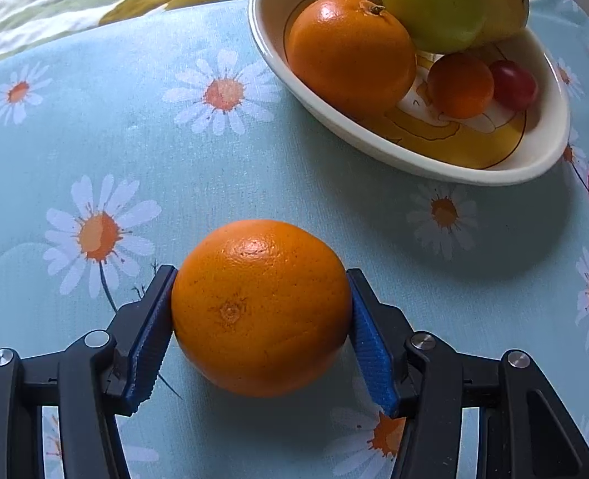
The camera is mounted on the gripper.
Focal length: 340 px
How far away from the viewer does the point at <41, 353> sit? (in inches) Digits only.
4.5

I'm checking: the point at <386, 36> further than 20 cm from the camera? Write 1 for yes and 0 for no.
0

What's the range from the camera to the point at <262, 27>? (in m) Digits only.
0.135

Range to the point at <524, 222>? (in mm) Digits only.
156

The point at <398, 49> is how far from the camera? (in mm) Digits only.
117

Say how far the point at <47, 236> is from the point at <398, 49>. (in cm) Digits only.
17.7

